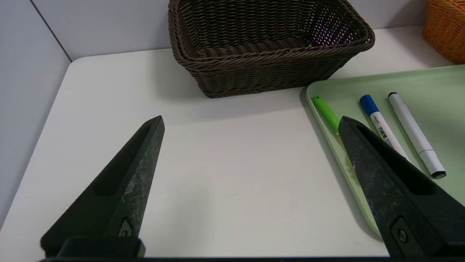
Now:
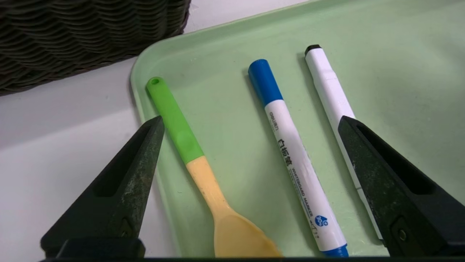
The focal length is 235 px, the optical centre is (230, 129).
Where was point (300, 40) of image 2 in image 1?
[385, 90]
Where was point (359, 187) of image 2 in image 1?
[420, 155]
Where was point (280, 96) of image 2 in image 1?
[378, 111]
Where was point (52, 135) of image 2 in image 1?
[267, 112]
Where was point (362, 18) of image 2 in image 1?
[419, 84]
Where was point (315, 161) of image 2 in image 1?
[396, 142]
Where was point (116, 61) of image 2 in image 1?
[295, 86]
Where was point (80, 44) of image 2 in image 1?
[295, 76]
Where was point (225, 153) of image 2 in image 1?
hidden
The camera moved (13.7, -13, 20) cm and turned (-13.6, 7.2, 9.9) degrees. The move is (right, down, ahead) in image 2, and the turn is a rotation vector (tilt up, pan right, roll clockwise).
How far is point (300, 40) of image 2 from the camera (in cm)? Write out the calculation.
In image 1: (385, 90)
Lens distortion: small
Without the rotation = (385, 90) rotated by (13.6, -7.2, -9.9) degrees = (343, 10)
Shift in x = 343 - 300 = 43 px
Pixels from centre = 343 - 230 = 113 px
Depth = (focal length * move right - pixels from centre * move ahead) / shift = (235 * 13.7 - 113 * 20) / 43 = (3219.5 - 2260) / 43 = 959.5 / 43 = 22.3 cm
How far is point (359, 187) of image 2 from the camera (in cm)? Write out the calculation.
In image 1: (420, 155)
Lens distortion: small
Without the rotation = (420, 155) rotated by (13.6, -7.2, -9.9) degrees = (375, 71)
Shift in y = 71 - 187 = -116 px
Pixels from centre = 71 - 129 = -58 px
Depth = (focal length * move down - pixels from centre * move ahead) / shift = (235 * (-13) - (-58) * 20) / (-116) = (-3055 - (-1160)) / (-116) = -1895 / (-116) = 16.3 cm
